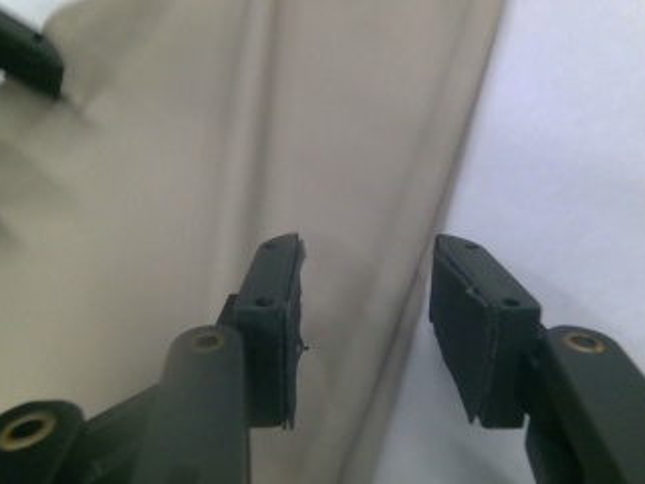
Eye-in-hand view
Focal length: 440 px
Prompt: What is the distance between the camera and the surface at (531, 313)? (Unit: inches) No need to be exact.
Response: About 3 inches.

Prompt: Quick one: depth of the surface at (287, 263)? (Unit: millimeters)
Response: About 89 millimeters.

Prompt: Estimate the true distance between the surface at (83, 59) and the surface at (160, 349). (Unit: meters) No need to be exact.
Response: Roughly 0.13 meters in a straight line.

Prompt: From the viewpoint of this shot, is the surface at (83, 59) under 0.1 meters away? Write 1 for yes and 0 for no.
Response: 0

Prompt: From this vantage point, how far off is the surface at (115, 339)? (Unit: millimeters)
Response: That's 106 millimeters.

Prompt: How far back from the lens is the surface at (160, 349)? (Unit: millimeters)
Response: Roughly 105 millimeters.

